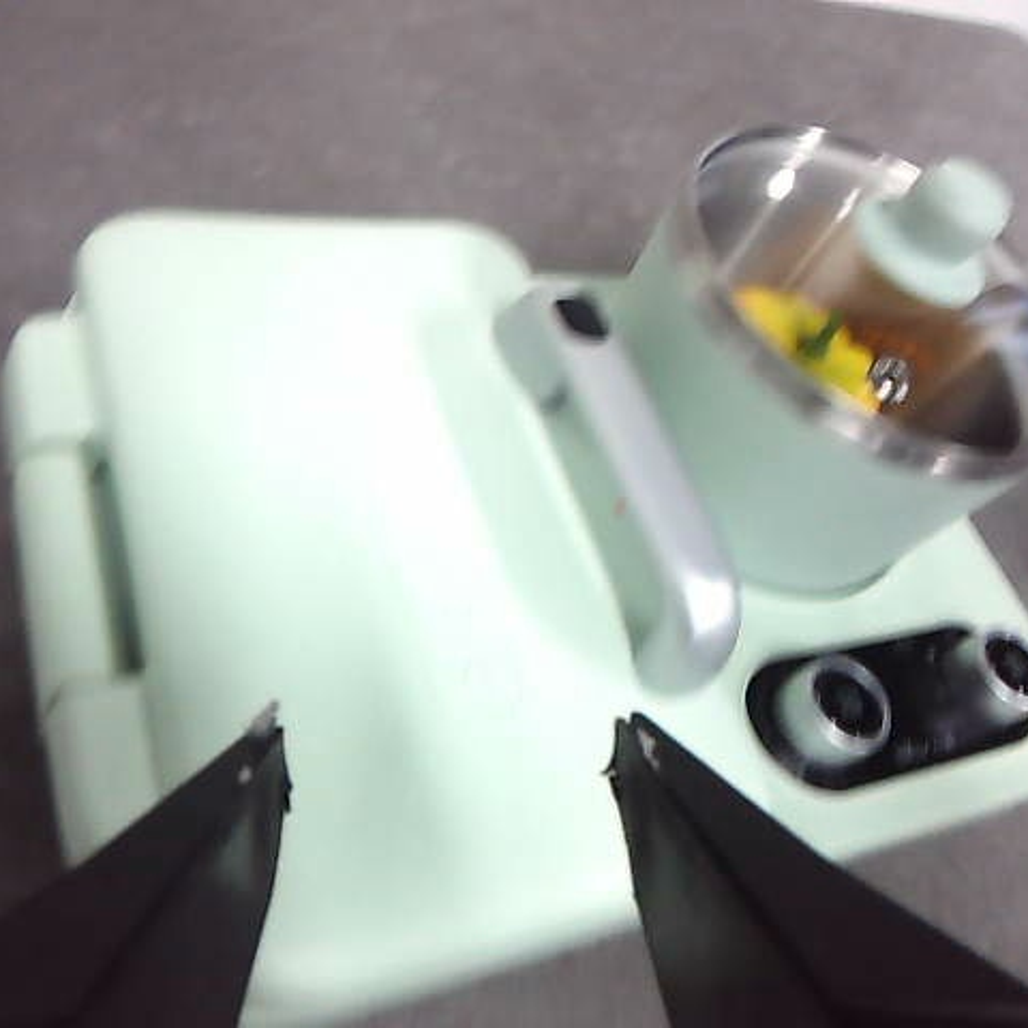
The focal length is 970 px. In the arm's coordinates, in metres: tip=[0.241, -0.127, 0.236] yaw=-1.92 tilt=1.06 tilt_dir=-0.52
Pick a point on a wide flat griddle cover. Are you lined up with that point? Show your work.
Wide flat griddle cover: at (309, 557)
Where the gripper would land if lowered vertically: (293, 991)
Offset right in the picture ≈ -0.009 m
Offset up in the picture ≈ 0.109 m
Picture right, in the arm's axes = (cos(yaw), sin(yaw)) = (cos(-1.92), sin(-1.92)) = (-0.342, -0.940)
Picture up, in the arm's axes = (-sin(yaw), cos(yaw)) = (0.940, -0.342)
Move = offset right * picture right + offset up * picture up = -0.009 * (-0.342, -0.940) + 0.109 * (0.940, -0.342) = (0.106, -0.029) m
Goal = tip + move = (0.241, -0.127) + (0.106, -0.029) = (0.347, -0.156) m
Length of the move = sqrt(0.106^2 + (-0.029)^2) = 0.110 m
Lined up (within 0.02 m)? 0.110 >= 0.02, so no
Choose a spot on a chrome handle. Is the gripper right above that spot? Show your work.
Chrome handle: at (641, 517)
Where the gripper would land if lowered vertically: (293, 991)
Offset right in the picture ≈ 0.081 m
Offset up in the picture ≈ 0.121 m
Picture right, in the arm's axes = (cos(yaw), sin(yaw)) = (cos(-1.92), sin(-1.92)) = (-0.342, -0.940)
Picture up, in the arm's axes = (-sin(yaw), cos(yaw)) = (0.940, -0.342)
Move = offset right * picture right + offset up * picture up = 0.081 * (-0.342, -0.940) + 0.121 * (0.940, -0.342) = (0.086, -0.118) m
Goal = tip + move = (0.241, -0.127) + (0.086, -0.118) = (0.327, -0.245) m
Length of the move = sqrt(0.086^2 + (-0.118)^2) = 0.146 m
Lined up (within 0.02 m)? 0.146 >= 0.02, so no
